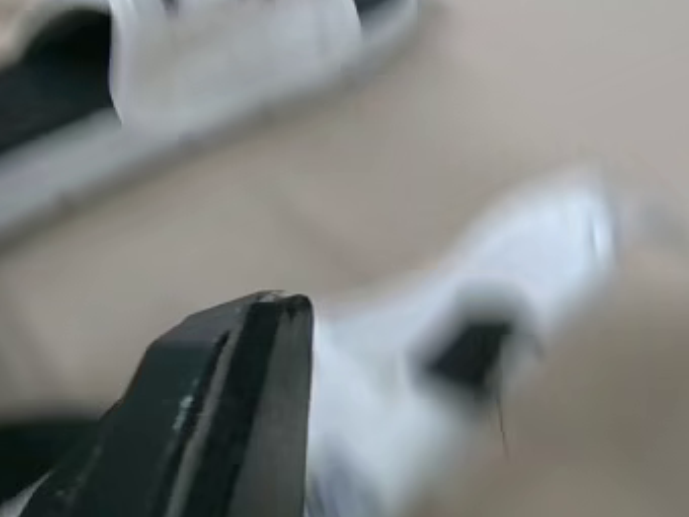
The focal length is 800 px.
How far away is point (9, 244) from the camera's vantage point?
0.938 ft

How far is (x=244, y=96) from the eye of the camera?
305 mm

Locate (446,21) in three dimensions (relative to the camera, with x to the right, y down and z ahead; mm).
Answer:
(49, -112, 365)

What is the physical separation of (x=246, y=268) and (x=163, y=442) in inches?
7.61

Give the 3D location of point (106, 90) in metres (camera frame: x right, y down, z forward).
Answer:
(-0.087, -0.062, 0.298)

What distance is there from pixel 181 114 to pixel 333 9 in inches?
2.84

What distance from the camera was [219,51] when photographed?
0.291 m

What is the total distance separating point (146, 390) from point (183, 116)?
0.240 meters

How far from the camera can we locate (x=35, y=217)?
286mm

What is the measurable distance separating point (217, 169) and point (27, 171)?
6.4cm

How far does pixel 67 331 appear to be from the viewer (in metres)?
0.249

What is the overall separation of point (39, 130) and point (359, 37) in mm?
126

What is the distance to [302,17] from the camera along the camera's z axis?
302mm

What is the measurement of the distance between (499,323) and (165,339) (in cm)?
8.9

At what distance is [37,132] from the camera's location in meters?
0.283

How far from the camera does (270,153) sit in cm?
30.4

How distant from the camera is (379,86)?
1.087 feet

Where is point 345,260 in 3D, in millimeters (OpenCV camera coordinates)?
(1, 1, 251)
